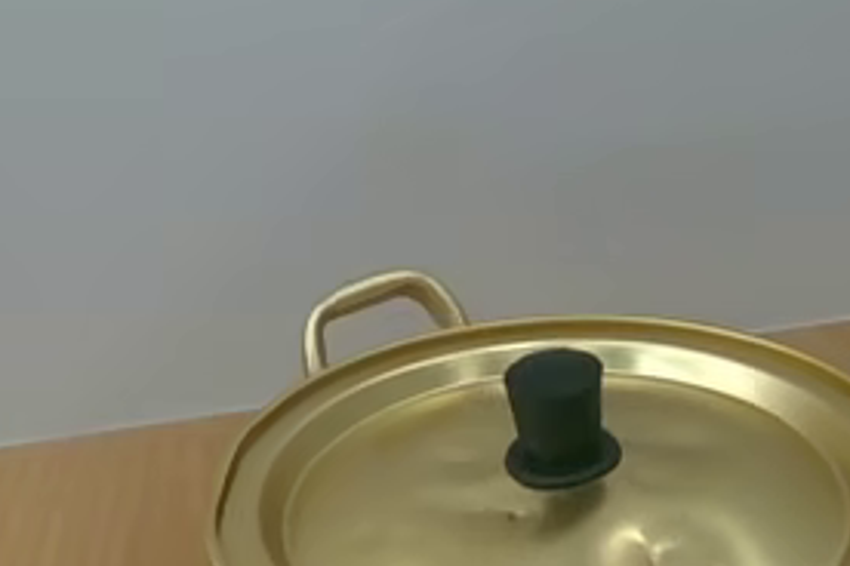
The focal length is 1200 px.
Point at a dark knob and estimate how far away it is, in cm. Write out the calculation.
Position in the image: (562, 447)
Opposite edges: (563, 349), (563, 487)
Span in pixels = 487 - 349 = 138 px
True span: about 3.3 cm
Depth = focal length * true span / span in pixels = 1200 * 3.3 / 138 = 28.7 cm
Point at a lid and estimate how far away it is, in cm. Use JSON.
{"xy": [562, 515], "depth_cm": 27.1}
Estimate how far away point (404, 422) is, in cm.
32.9
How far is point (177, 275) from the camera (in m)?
0.468
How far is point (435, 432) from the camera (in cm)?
31.8
